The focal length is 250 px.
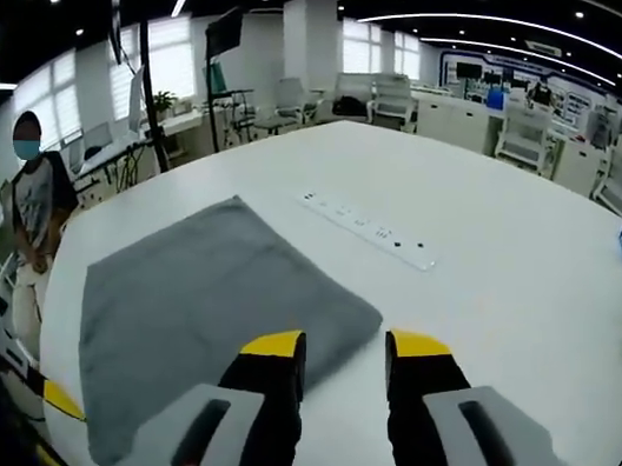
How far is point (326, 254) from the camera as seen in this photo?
13.31 inches

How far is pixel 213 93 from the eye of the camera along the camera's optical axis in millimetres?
1592

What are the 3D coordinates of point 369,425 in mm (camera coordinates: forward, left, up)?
(156, -43, -162)

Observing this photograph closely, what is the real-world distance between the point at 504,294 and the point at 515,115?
234.4cm

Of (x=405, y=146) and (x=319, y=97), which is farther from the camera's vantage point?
(x=319, y=97)

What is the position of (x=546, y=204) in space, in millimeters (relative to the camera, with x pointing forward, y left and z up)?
(387, -554, 63)

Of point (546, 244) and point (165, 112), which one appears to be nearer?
point (546, 244)

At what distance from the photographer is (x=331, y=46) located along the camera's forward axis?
141.23 inches

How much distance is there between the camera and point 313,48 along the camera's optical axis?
3.407m

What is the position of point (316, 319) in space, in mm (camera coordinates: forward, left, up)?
(253, -4, -92)

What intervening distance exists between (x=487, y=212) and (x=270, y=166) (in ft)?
1.701

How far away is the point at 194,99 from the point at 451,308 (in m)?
4.623

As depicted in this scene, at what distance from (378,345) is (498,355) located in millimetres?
132

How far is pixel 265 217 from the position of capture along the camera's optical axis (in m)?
0.428

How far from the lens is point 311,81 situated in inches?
146.30

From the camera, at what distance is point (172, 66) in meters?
2.971

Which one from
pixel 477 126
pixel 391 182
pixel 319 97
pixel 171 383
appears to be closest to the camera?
pixel 171 383

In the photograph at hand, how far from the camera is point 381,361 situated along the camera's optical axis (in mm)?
206

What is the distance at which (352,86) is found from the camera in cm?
251.4

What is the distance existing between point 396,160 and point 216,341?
58.7cm

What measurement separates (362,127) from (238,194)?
0.667 m

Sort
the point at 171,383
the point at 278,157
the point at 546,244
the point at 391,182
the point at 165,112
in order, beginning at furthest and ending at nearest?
the point at 165,112 → the point at 278,157 → the point at 391,182 → the point at 546,244 → the point at 171,383
